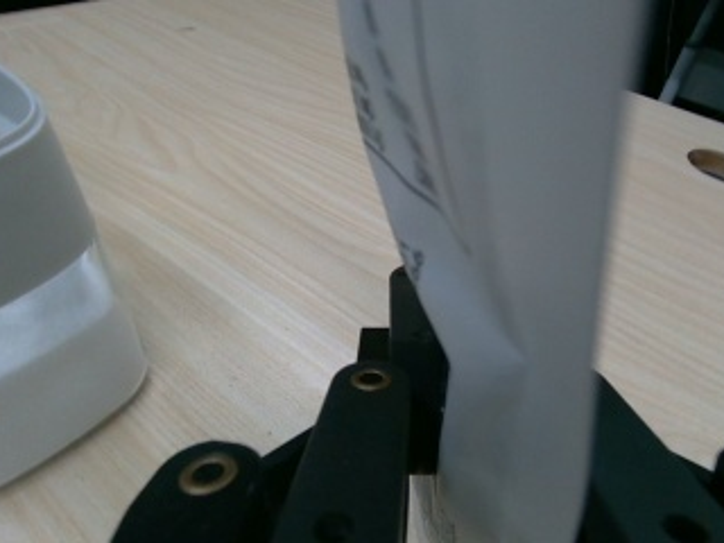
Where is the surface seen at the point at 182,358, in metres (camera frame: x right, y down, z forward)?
(-0.069, 0.034, 0.196)

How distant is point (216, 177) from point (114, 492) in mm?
176

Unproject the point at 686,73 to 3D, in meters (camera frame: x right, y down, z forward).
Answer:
(0.930, -0.568, 1.331)

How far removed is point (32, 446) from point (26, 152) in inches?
3.64

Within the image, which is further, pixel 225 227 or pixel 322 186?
pixel 322 186

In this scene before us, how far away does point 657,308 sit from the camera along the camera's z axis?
0.751 feet

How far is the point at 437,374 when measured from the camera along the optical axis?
8.0 cm

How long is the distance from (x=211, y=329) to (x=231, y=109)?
19.4 cm

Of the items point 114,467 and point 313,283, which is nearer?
point 114,467

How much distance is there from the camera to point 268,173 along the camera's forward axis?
0.292 meters

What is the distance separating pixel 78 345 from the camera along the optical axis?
152mm

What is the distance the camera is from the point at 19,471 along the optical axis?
0.513 ft

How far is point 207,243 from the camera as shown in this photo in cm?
24.6

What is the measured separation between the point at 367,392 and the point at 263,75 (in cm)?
36.7

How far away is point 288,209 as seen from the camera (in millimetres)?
268

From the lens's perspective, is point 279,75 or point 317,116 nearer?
point 317,116

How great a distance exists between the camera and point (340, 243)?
0.251 metres

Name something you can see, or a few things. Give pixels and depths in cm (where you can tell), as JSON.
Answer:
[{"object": "packet", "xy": [498, 227]}, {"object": "container", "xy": [1, 297], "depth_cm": 12.2}]
